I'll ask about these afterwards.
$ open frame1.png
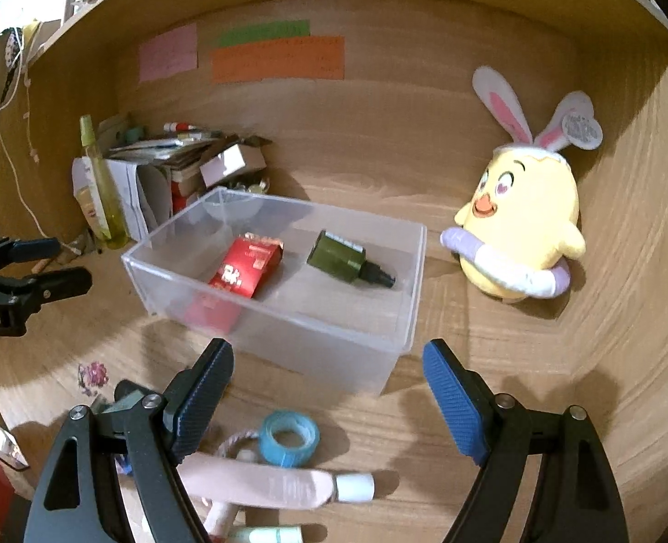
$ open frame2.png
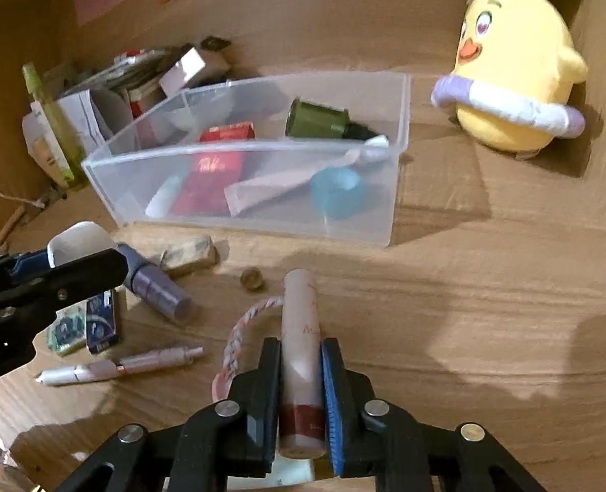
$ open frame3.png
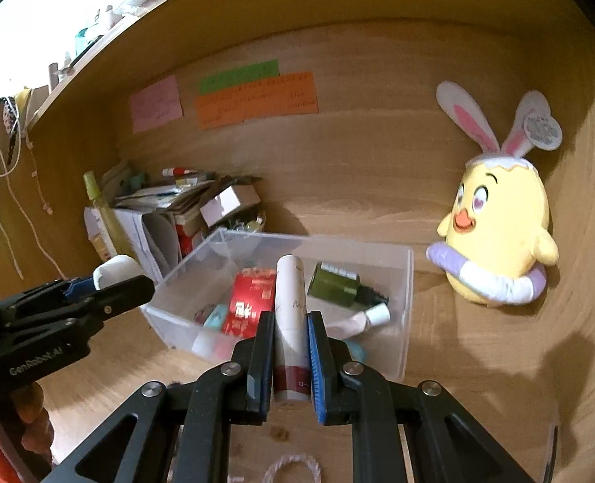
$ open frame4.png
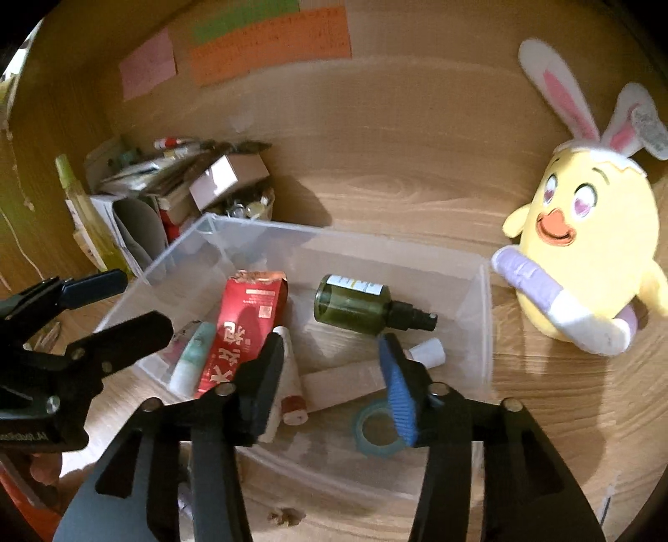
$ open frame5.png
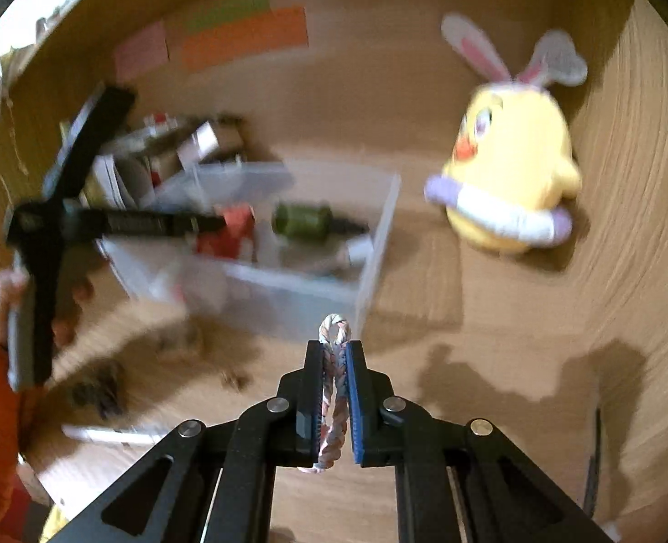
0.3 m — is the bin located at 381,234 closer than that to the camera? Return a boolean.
True

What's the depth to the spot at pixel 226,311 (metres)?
That's 0.203 m.

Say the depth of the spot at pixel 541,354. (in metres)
That's 0.175 m.

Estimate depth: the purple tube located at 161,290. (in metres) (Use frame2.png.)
The purple tube located at 161,290 sits about 0.174 m away.

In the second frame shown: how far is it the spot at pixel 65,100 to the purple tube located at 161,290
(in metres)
Close to 0.347 m.

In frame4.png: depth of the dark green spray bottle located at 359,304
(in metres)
About 0.186 m from the camera.

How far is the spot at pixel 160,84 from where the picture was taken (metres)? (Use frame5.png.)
Around 0.332 m.

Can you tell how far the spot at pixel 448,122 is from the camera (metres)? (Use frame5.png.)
I'd estimate 0.307 m.

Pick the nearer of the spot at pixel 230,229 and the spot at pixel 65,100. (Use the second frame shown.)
The spot at pixel 230,229 is closest.

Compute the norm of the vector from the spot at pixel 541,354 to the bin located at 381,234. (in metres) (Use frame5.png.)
Estimated: 0.163 m.

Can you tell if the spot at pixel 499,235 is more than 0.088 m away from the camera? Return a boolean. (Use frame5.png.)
True

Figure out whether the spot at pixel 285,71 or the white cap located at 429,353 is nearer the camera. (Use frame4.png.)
The white cap located at 429,353 is nearer.

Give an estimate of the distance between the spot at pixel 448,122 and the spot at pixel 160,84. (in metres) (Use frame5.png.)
Roughly 0.461 m.

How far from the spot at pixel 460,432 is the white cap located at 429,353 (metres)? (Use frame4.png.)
~0.121 m

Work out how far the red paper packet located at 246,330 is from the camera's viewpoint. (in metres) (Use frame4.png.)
0.204 m from the camera.

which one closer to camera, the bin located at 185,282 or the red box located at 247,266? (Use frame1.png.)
That's the bin.

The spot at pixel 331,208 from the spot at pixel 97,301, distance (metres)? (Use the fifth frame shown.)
I get 0.305 m.

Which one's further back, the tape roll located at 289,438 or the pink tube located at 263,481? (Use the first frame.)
The tape roll, I'd say.

